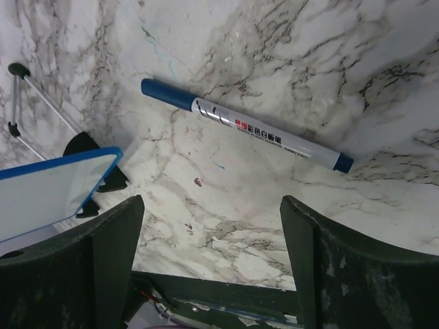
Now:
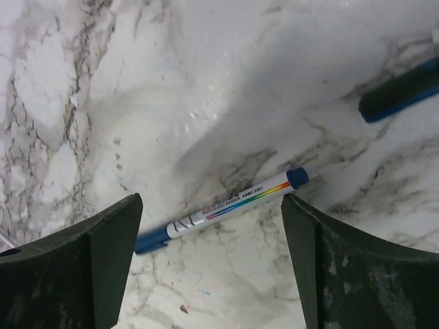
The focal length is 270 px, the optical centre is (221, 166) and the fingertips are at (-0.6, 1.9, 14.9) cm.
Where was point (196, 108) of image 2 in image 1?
out of view
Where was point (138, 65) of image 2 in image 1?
out of view
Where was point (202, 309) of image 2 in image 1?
[215, 184]
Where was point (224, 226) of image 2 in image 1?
[250, 87]
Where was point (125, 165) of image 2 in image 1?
[147, 0]
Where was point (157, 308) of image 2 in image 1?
[173, 179]
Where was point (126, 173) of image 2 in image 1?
[149, 12]
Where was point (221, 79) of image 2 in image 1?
out of view
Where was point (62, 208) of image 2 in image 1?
[86, 59]
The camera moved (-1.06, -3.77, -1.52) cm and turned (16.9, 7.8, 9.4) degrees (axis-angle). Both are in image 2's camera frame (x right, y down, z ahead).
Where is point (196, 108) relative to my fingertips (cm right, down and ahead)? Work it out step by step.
Same point in image 1: out of view, so can't triangulate
Depth ≈ 14.5 cm
Right of the camera = (x - centre x) × depth / focal length = (196 - 221) × 14.5 / 270 = -1.3 cm
Down from the camera = (y - centre y) × depth / focal length = (108 - 166) × 14.5 / 270 = -3.1 cm
From the fingertips = (right, down, depth) - fingertips = (-1.3, -3.1, 14.5) - (-0.6, 1.9, 14.9) = (-0.7, -5.0, -0.4) cm
Would closing now pinch that exact spot? no
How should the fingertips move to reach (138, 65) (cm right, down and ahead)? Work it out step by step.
Same point in image 1: out of view, so can't triangulate
Depth ≈ 14.6 cm
Right of the camera = (x - centre x) × depth / focal length = (138 - 221) × 14.6 / 270 = -4.5 cm
Down from the camera = (y - centre y) × depth / focal length = (65 - 166) × 14.6 / 270 = -5.5 cm
From the fingertips = (right, down, depth) - fingertips = (-4.5, -5.5, 14.6) - (-0.6, 1.9, 14.9) = (-3.9, -7.4, -0.3) cm
Would closing now pinch that exact spot? no
